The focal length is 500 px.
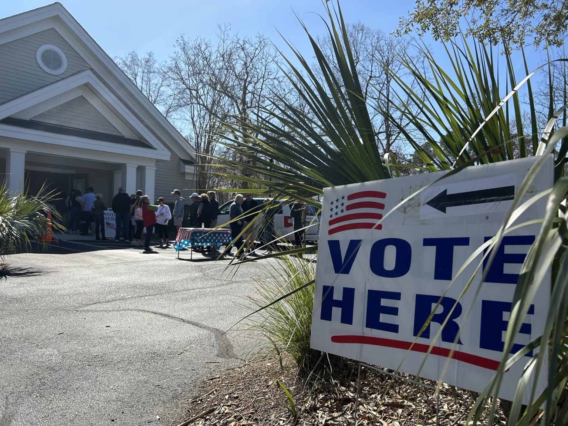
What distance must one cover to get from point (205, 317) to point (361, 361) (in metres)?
4.01

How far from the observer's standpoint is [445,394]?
2.92m

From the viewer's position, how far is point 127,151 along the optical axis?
19391mm

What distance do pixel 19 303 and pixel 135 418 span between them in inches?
161

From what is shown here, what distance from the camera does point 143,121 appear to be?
22.7m

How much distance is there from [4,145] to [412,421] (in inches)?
680

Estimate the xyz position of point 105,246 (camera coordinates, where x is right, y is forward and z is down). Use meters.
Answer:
(-5.21, 14.65, 0.98)

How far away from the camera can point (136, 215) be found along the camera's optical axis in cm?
1497

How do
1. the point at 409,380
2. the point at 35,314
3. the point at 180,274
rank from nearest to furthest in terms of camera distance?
1. the point at 409,380
2. the point at 35,314
3. the point at 180,274

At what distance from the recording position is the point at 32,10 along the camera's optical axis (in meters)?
19.2

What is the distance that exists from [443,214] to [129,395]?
107 inches

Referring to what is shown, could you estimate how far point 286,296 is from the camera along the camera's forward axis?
2.43 m

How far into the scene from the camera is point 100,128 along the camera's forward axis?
19.8 m

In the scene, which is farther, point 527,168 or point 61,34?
point 61,34

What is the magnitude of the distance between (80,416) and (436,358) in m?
2.46

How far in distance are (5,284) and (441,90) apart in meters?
7.52

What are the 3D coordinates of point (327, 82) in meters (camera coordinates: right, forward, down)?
(0.24, 2.79, -0.73)

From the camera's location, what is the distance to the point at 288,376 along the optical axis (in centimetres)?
344

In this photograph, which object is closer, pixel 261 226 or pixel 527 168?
pixel 527 168

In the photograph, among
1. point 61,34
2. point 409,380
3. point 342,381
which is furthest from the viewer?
point 61,34

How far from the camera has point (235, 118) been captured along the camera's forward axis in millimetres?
2838

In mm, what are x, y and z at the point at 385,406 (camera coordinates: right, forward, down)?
(597, 2955, 1139)

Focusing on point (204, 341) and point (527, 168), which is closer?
point (527, 168)
